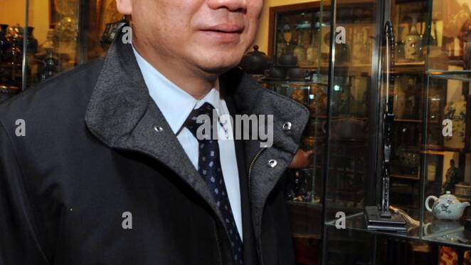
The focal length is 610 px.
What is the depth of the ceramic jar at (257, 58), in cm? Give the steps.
Edge pixels: (265, 52), (247, 73)
Actual size ≈ 13.4 cm
Size in pixels = √((265 - 247)² + (73 - 52)²) = 28 px
Distance = focal length × actual size / size in pixels = 610 × 13.4 / 28 = 291.9 cm
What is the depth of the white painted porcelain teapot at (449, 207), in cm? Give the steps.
Edge pixels: (424, 205), (469, 205)
Actual size ≈ 15.3 cm
Size in pixels = 469 - 424 = 45 px
Distance = focal length × actual size / size in pixels = 610 × 15.3 / 45 = 207.4 cm
